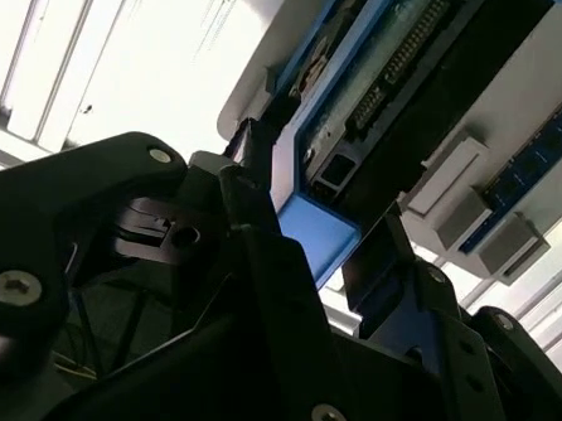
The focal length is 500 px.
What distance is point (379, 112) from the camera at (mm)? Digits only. 120
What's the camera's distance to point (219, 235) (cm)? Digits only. 11
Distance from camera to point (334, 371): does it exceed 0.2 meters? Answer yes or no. no
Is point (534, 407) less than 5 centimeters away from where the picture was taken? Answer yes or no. no
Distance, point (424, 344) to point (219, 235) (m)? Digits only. 0.05
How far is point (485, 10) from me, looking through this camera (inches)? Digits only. 4
